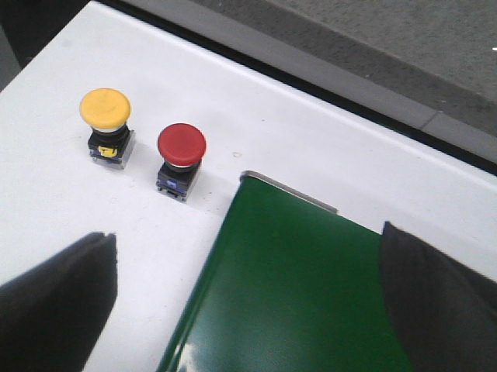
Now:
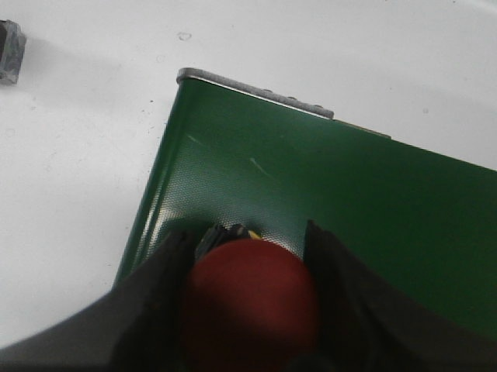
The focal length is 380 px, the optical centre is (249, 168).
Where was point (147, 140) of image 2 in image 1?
[204, 218]
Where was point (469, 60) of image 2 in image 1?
[431, 196]
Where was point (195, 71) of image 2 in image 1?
[251, 172]
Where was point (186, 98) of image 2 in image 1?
[246, 188]
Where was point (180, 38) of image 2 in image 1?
[234, 155]
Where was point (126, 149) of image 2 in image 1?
[188, 222]
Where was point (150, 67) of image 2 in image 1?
[212, 170]
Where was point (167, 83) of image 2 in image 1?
[222, 182]
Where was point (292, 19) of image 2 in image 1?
[309, 153]
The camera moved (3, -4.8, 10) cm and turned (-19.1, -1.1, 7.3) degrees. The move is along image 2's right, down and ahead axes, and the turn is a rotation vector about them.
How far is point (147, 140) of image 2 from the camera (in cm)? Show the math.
In image 1: (204, 218)
Lens distortion: small
Without the rotation = (204, 218) rotated by (19.1, 1.1, -7.3) degrees = (210, 95)
Parallax in x = 210 - 147 = 63 px
Pixels from centre = 210 - 249 = -39 px
Depth = (focal length × move right - pixels from centre × move ahead) / parallax = (380 × 3 - (-39) × 10) / 63 = (1140 - (-390)) / 63 = 1530 / 63 = 24.3 cm
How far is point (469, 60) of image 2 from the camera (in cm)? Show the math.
In image 1: (431, 196)
Lens distortion: small
Without the rotation = (431, 196) rotated by (19.1, 1.1, -7.3) degrees = (442, 41)
Parallax in x = 442 - 469 = -27 px
Pixels from centre = 442 - 249 = 193 px
Depth = (focal length × move right - pixels from centre × move ahead) / parallax = (380 × 3 - 193 × 10) / (-27) = (1140 - 1930) / (-27) = -790 / (-27) = 29.3 cm
